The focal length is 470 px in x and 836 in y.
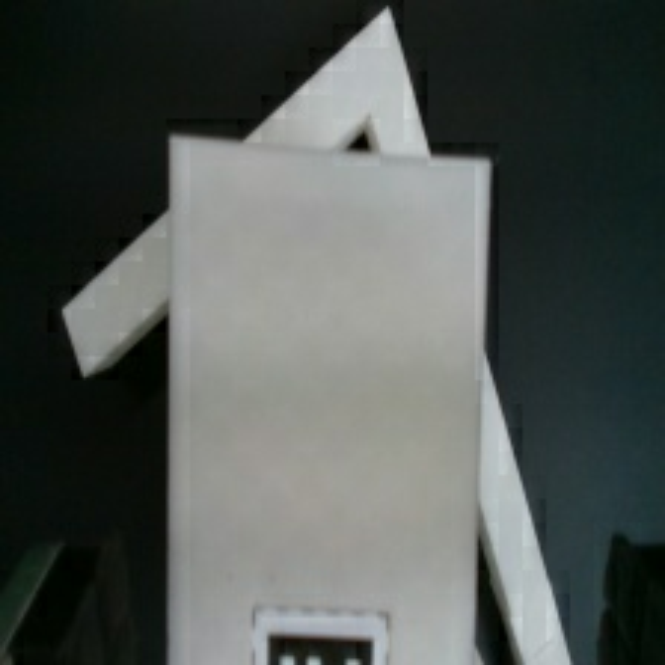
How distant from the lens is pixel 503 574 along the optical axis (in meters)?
0.227

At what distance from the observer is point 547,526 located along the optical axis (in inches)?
10.09

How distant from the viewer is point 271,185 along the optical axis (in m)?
0.082

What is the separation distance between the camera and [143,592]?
0.839 feet

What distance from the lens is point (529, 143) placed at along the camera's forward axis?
0.814ft

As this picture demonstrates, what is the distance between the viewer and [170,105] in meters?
0.245

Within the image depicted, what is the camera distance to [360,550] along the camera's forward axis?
0.085 meters

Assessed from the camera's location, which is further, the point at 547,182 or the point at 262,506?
the point at 547,182

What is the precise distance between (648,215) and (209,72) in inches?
9.31

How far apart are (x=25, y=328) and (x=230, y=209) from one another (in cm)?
22.2

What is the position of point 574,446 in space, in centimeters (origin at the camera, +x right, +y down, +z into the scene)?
(12.8, 3.6, 25.5)

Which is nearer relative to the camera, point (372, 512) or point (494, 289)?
point (372, 512)

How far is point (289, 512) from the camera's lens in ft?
0.279

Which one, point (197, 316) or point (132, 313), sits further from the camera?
point (132, 313)

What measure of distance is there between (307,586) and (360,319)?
0.095 feet

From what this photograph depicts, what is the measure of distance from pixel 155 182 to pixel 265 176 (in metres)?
0.186

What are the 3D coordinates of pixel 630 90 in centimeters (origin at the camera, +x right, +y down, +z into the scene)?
(15.5, -7.0, 24.8)

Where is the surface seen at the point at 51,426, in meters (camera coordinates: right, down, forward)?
(-0.152, 0.030, 0.252)

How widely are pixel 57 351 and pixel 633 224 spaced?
0.309 metres

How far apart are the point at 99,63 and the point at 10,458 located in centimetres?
12.8

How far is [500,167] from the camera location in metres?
0.248
